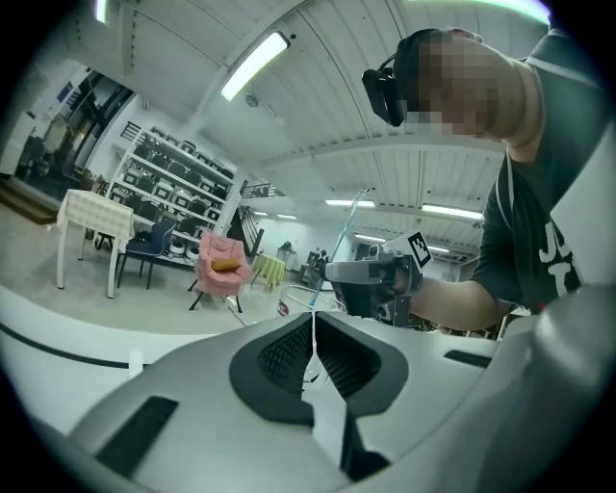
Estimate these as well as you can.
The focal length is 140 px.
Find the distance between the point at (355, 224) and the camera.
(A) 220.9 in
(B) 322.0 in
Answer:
(A) 220.9 in
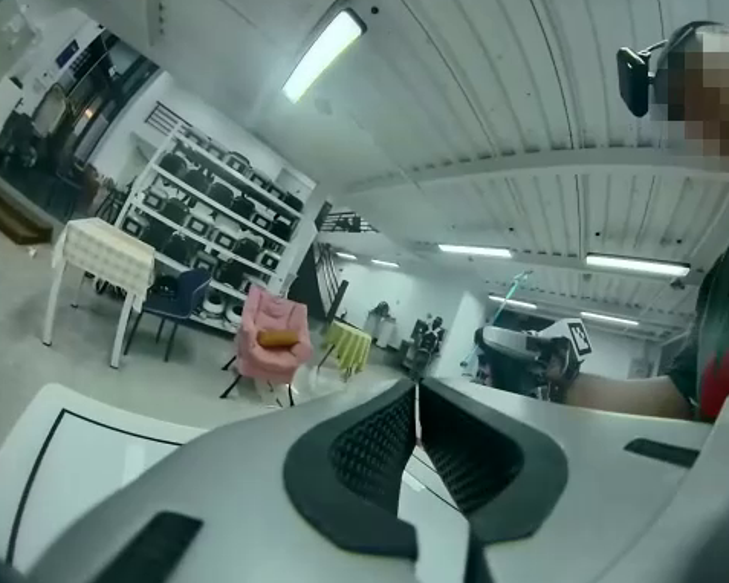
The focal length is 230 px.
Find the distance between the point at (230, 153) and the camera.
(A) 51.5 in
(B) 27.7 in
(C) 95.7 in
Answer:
(C) 95.7 in
